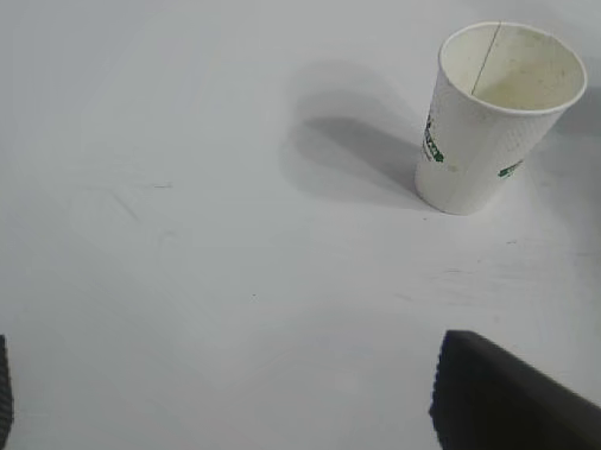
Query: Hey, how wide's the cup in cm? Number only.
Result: 7.6
